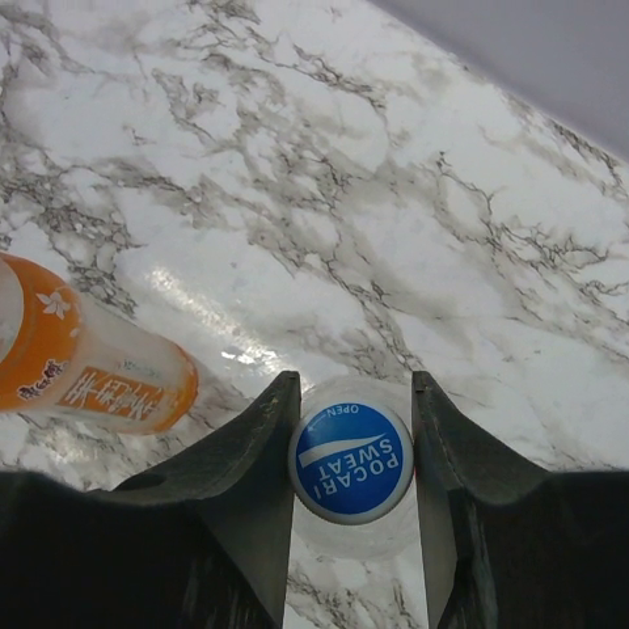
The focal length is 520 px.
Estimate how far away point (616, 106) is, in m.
0.388
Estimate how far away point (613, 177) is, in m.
0.394
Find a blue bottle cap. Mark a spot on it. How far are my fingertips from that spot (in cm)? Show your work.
Where the fingertips would meet: at (357, 385), depth: about 14.9 cm
Blue bottle cap: at (350, 461), depth: about 11.7 cm
Forward = object depth - fingertip depth = 11.7 - 14.9 = -3.2 cm
Right of the fingertips: about 0.0 cm
Down from the fingertips: about 1.3 cm
Total distance = sqrt(forward^2 + right^2 + down^2) = sqrt((-3.2)^2 + 0.0^2 + 1.3^2) = 3.5 cm
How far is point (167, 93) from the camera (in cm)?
43.0
